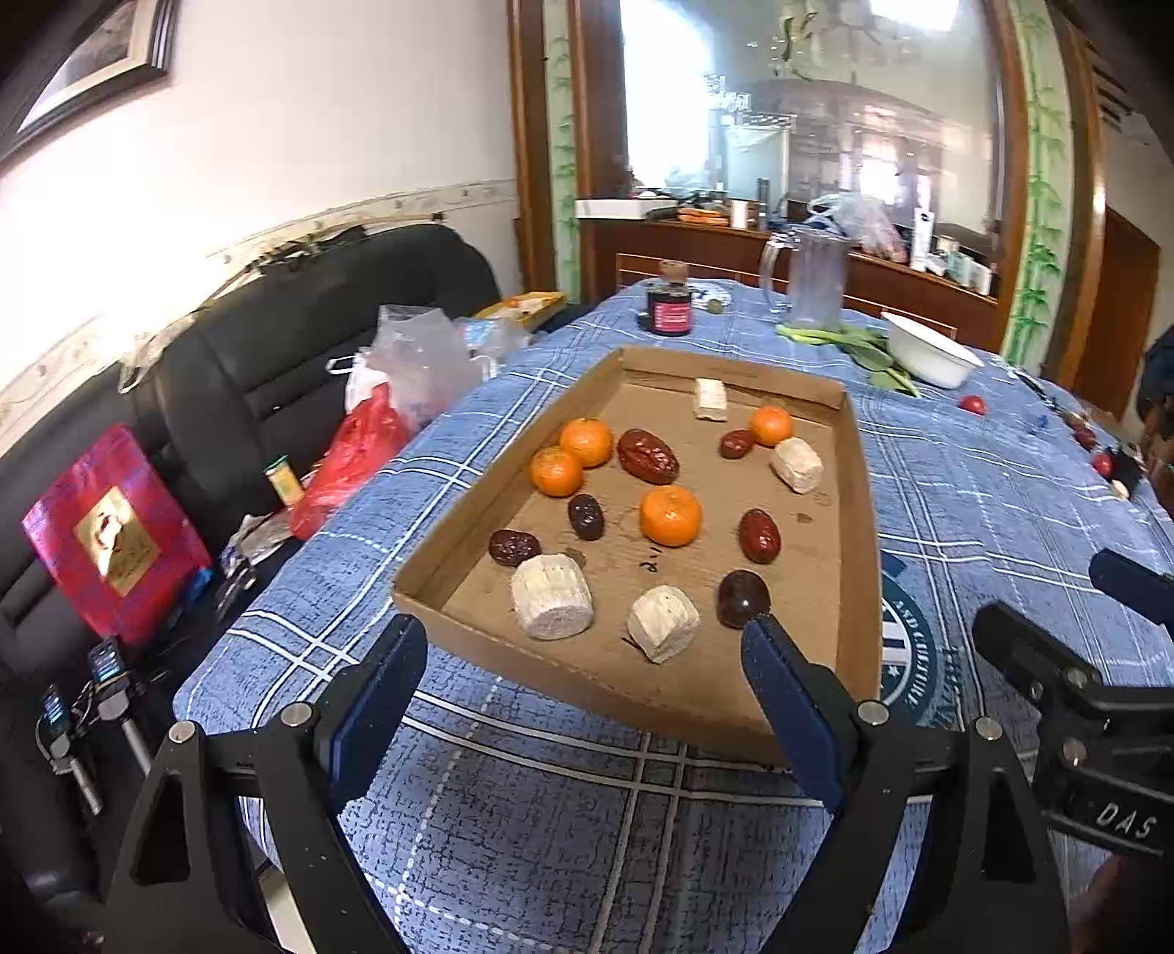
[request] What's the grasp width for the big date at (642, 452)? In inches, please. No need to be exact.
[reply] 1 in.
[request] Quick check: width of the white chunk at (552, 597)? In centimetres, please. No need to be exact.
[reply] 3 cm.
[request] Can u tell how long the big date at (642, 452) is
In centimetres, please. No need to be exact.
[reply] 4 cm.
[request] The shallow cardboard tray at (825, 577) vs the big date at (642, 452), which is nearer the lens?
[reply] The shallow cardboard tray.
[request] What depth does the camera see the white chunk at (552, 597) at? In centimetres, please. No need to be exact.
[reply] 18 cm.
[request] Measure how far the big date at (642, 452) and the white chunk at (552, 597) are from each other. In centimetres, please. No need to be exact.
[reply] 13 cm.
